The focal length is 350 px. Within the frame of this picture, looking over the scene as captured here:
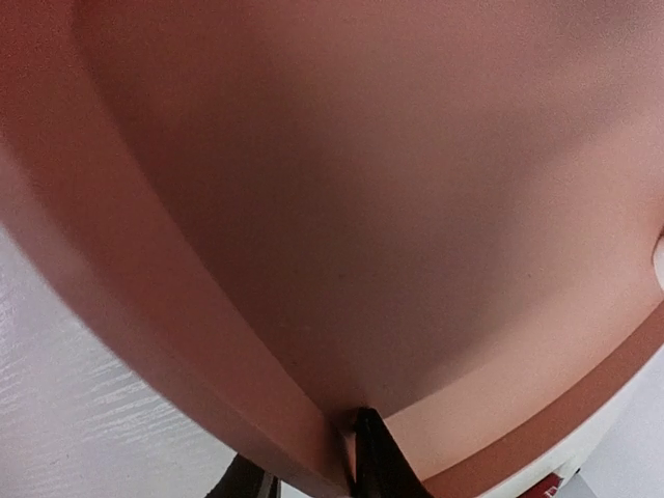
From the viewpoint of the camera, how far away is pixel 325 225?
7.2 cm

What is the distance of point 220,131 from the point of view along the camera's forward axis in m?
0.06

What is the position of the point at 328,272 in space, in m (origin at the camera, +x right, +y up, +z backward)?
(0.001, -0.007, -0.077)

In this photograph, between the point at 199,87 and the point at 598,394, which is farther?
the point at 598,394

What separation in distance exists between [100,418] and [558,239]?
159 millimetres

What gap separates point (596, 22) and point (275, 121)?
0.09m

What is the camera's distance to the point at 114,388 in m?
0.09

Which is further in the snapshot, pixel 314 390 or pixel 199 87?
pixel 314 390

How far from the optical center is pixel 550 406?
0.14m

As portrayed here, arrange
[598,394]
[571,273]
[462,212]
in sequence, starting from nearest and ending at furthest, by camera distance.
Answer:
[462,212], [571,273], [598,394]

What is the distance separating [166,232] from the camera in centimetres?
6.4

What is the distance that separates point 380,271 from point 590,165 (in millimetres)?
74

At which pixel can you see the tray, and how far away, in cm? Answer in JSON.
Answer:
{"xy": [341, 206], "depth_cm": 7.1}

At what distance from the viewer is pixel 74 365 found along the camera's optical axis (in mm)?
81

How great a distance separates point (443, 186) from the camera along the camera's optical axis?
0.244 feet

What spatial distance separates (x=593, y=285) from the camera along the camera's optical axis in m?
0.11

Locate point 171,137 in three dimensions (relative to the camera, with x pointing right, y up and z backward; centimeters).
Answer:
(-2.8, 1.9, -5.9)

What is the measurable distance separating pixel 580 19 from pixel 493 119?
0.04 meters
